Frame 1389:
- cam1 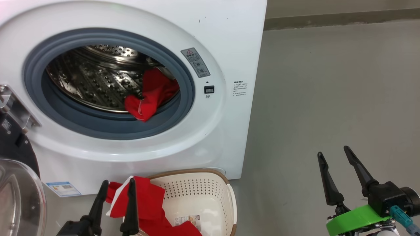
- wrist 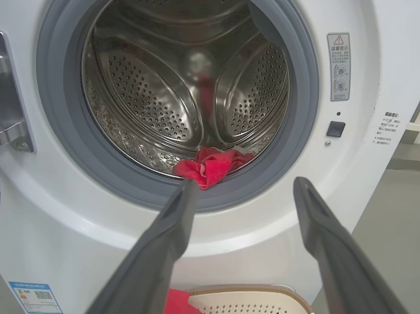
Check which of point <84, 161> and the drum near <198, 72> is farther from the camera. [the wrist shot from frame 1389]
The drum near <198, 72>
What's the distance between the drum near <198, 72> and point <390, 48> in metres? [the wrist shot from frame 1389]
0.458 m
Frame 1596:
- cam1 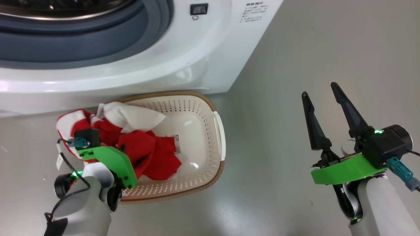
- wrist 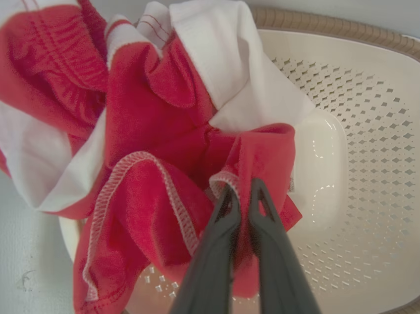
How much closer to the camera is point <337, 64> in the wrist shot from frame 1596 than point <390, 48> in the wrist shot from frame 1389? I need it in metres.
0.054 m
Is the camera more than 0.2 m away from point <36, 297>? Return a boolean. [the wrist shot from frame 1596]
True
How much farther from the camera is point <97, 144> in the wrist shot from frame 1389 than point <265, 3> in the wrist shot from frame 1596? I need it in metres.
0.233 m
